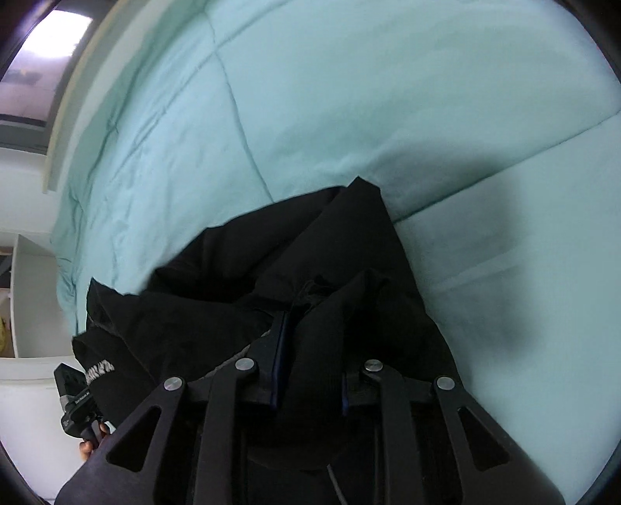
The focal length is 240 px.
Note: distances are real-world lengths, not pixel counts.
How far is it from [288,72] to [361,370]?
0.763 feet

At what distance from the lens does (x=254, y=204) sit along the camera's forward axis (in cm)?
19.9

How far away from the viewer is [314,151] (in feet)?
0.544

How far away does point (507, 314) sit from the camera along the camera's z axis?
10.9cm

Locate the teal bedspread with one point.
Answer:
(388, 97)

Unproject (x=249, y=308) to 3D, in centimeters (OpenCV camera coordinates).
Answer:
(-4.1, 3.3, 15.5)

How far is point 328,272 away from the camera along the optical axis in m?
0.126

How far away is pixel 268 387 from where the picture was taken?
71 millimetres

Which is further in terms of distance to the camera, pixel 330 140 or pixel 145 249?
pixel 145 249

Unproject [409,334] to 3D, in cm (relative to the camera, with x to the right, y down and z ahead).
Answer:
(4.9, 3.7, 10.8)

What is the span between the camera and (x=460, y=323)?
0.125m

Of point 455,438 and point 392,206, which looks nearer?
point 455,438

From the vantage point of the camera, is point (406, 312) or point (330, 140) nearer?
point (406, 312)

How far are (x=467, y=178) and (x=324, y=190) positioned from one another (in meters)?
0.097

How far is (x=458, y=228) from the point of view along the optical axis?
126 mm

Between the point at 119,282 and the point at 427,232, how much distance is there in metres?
0.488

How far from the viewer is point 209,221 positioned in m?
0.221

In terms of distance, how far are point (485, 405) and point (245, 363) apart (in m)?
0.161
